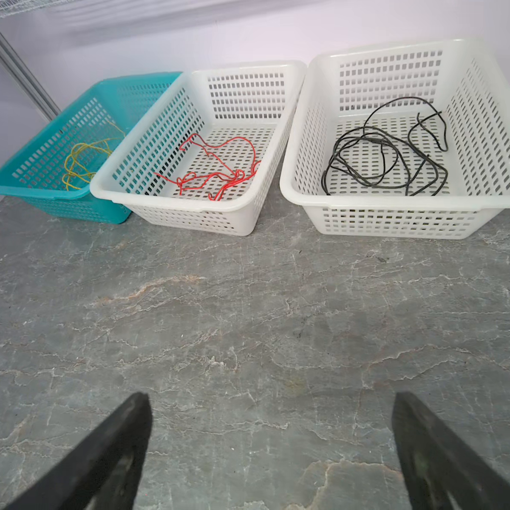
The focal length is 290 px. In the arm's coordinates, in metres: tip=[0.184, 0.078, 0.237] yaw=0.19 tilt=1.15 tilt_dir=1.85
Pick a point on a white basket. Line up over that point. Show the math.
White basket: at (409, 205)
Going straight down, the gripper lands at: (319, 459)
Error right in the picture ≈ 0.118 m
Error up in the picture ≈ 0.184 m
Picture right, in the arm's axes = (cos(yaw), sin(yaw)) = (cos(0.19), sin(0.19)) = (0.982, 0.189)
Picture up, in the arm's axes = (-sin(yaw), cos(yaw)) = (-0.189, 0.982)
Move = error right · picture right + error up · picture up = 0.118 · (0.982, 0.189) + 0.184 · (-0.189, 0.982) = (0.081, 0.203) m
Target = tip + move = (0.184, 0.078) + (0.081, 0.203) = (0.265, 0.281) m
Length of the move = √(0.081² + 0.203²) = 0.219 m
Lined up before the move (within 0.02 m)? 0.219 ≥ 0.02, so no
